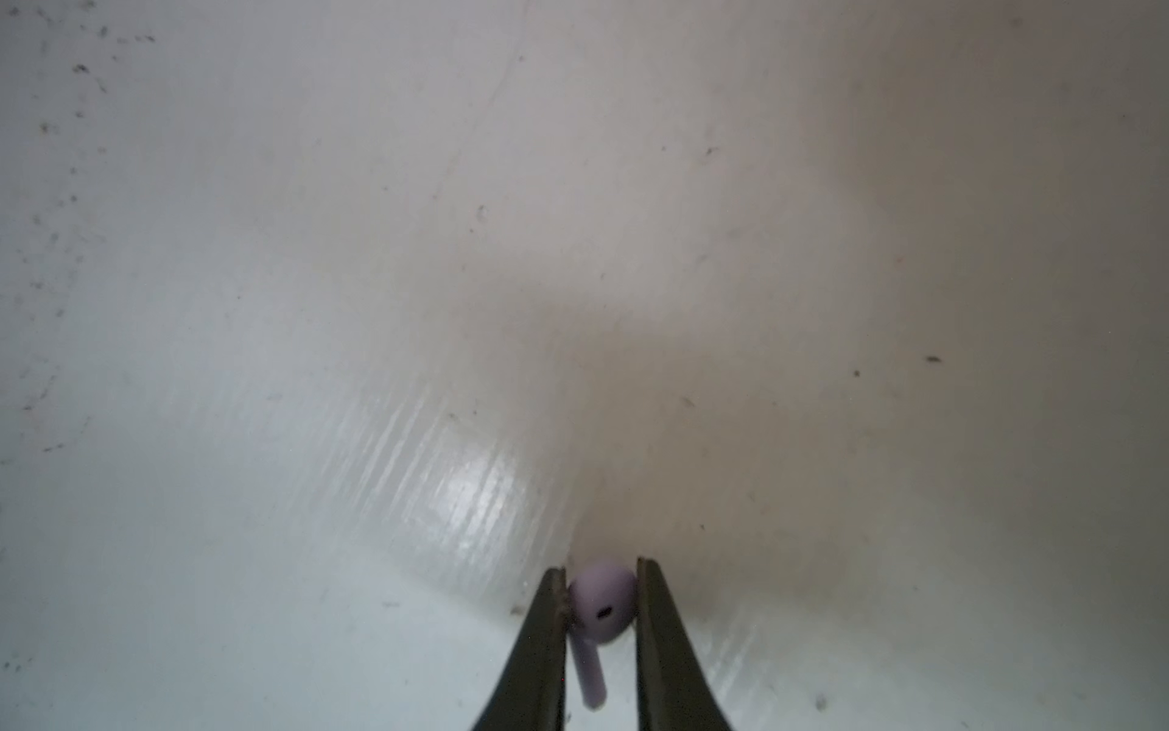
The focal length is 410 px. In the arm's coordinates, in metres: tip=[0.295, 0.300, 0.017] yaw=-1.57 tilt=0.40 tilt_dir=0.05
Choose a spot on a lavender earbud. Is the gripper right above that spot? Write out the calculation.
Lavender earbud: at (602, 602)
Going straight down, the gripper lands at: (595, 588)
Gap right in the image ≈ 0.001 m
Gap up in the image ≈ 0.000 m
Image right, in the arm's axes = (cos(yaw), sin(yaw)) = (cos(-1.57), sin(-1.57)) = (0.001, -1.000)
Image up, in the arm's axes = (-sin(yaw), cos(yaw)) = (1.000, 0.001)
Move = gap right × image right + gap up × image up = 0.001 × (0.001, -1.000) + 0.000 × (1.000, 0.001) = (0.000, -0.001) m
Target = tip + move = (0.295, 0.300) + (0.000, -0.001) = (0.295, 0.299) m
Distance to move = √(0.000² + (-0.001)²) = 0.001 m
Lined up (within 0.02 m)? 0.001 < 0.02, so yes
